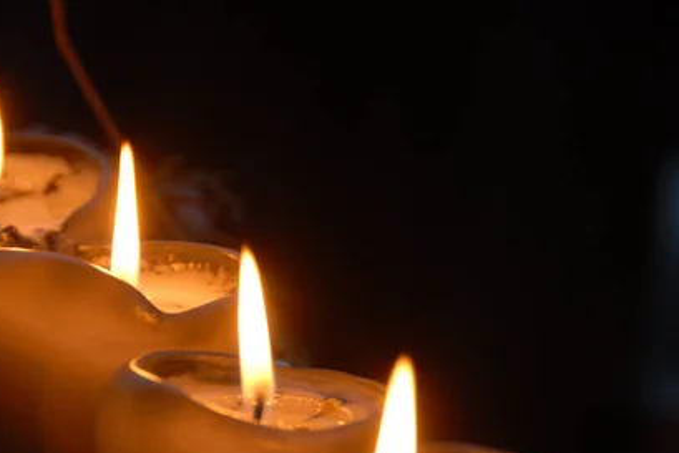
1. the depth at the candle flame at (253, 337)? Give it in millimeters.
422
2. Report the depth value at the surface at (50, 294). Give it in millimeters.
446
3. At what distance from the camera does the surface at (143, 452) appear? Give it in millimeters.
409
